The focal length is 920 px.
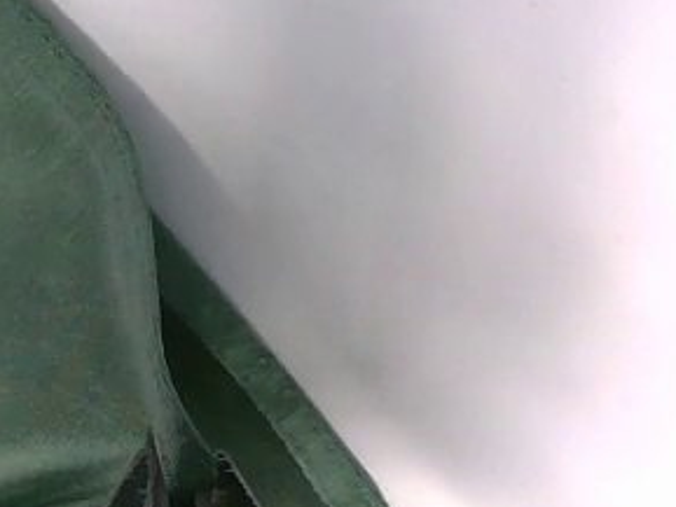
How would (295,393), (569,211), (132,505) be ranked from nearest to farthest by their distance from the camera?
(132,505), (569,211), (295,393)

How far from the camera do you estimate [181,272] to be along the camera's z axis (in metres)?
0.146

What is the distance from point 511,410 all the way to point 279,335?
3.9 centimetres

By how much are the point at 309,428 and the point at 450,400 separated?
0.078 ft

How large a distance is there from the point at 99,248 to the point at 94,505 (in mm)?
59

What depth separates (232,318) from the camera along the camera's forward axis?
0.147 m

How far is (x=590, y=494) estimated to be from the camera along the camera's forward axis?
15.5cm

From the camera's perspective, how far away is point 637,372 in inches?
5.60

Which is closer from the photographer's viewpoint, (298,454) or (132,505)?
(132,505)

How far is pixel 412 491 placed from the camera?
0.165 metres

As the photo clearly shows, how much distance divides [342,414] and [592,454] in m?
0.041

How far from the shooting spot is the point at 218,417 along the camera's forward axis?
6.16 inches

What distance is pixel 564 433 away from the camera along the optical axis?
0.151 m

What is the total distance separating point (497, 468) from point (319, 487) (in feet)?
0.100

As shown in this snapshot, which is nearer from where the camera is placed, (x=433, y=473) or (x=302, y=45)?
(x=302, y=45)

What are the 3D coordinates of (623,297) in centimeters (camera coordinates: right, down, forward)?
(4.0, 0.7, 13.6)

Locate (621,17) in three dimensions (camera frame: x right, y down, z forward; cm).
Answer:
(3.2, -2.7, 11.6)

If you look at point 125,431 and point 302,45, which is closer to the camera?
point 302,45

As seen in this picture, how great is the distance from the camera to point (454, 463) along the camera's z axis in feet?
0.520

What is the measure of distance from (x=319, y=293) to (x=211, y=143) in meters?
0.029

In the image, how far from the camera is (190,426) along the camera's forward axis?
0.498ft

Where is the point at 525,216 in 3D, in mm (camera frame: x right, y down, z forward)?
(25, -5, 132)

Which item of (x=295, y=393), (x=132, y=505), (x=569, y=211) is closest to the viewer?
(x=132, y=505)
